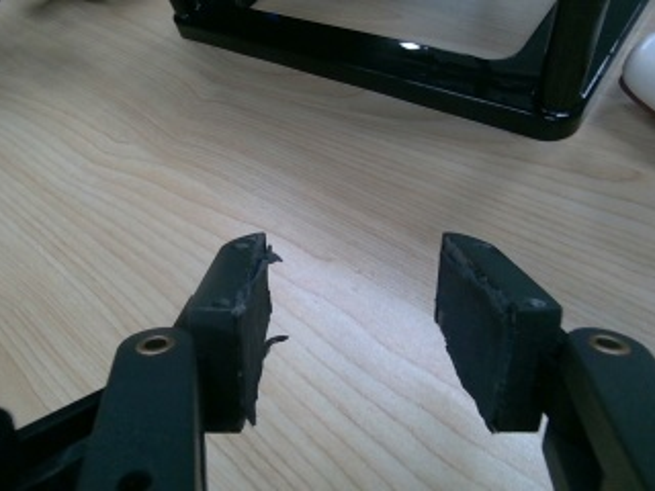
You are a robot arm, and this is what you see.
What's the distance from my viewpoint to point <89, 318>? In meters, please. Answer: 0.203
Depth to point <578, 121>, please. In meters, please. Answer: 0.191
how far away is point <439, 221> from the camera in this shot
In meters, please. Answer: 0.188
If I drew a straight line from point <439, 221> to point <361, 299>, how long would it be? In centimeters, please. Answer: 4.7
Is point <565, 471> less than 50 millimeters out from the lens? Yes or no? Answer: no
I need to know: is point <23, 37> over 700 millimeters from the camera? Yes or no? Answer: no
